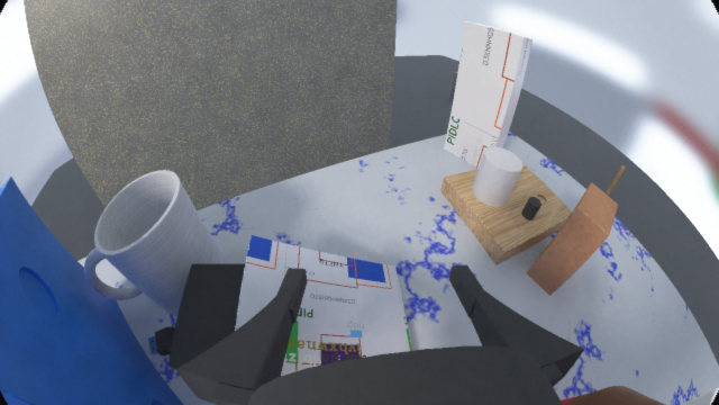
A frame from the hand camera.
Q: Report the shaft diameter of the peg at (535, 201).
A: 1.4 cm
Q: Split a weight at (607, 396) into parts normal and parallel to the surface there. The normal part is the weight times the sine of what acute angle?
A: 30 degrees
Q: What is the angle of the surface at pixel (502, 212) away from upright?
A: 88 degrees
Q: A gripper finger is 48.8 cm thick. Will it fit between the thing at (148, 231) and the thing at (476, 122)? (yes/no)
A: No
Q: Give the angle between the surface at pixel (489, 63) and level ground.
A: 90 degrees
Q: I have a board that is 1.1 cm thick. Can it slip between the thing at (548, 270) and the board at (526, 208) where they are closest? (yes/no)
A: No
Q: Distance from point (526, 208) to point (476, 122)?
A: 11.3 cm
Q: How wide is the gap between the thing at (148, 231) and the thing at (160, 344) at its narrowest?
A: 1.2 cm
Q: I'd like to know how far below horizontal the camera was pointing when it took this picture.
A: 44 degrees
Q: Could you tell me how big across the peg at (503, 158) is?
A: 3.7 cm
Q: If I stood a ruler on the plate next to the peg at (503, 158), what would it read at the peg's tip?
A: 4.0 cm
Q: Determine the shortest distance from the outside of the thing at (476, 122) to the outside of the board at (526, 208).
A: 0.9 cm
